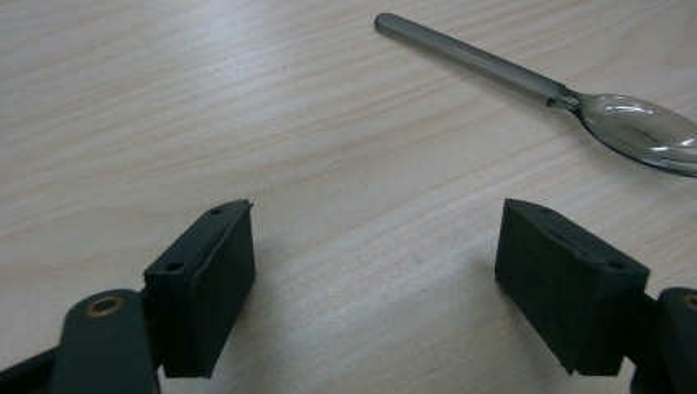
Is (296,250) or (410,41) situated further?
(410,41)

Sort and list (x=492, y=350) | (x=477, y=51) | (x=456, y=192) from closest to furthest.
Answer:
(x=492, y=350)
(x=456, y=192)
(x=477, y=51)

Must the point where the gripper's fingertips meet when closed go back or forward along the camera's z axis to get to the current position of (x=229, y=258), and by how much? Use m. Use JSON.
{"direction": "back", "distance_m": 0.036}

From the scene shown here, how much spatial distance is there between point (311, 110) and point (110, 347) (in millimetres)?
106

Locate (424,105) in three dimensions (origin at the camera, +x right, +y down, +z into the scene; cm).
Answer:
(3.0, -3.6, 14.1)

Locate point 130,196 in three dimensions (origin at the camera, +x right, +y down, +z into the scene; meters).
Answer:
(-0.074, 0.000, 0.120)

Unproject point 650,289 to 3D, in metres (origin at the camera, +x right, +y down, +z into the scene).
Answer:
(0.092, 0.028, 0.108)

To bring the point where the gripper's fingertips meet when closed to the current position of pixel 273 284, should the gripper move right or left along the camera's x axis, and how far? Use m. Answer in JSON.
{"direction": "left", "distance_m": 0.032}

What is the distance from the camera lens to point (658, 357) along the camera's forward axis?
5.9cm

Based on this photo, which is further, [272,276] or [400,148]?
[400,148]

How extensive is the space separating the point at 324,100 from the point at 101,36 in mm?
108

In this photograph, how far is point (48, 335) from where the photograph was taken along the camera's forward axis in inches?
3.93

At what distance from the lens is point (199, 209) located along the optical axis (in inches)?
4.66

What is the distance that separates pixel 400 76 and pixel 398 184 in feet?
0.173

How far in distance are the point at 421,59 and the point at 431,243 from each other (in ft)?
0.278

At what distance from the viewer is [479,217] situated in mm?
118

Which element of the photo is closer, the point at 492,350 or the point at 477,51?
the point at 492,350

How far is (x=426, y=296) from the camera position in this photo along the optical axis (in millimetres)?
106

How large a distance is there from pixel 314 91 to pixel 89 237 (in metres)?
0.094

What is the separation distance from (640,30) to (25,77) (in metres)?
0.272

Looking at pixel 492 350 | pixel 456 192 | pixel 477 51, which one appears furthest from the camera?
pixel 477 51

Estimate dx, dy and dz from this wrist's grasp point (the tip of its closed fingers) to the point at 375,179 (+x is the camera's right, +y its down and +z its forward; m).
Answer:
(0.000, -0.014, 0.011)

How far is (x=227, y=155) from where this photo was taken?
0.422ft

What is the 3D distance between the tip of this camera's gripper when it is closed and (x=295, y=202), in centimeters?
2.9

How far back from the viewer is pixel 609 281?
0.202 ft

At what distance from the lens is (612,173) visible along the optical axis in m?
0.128

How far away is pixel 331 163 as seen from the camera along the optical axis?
5.03 inches
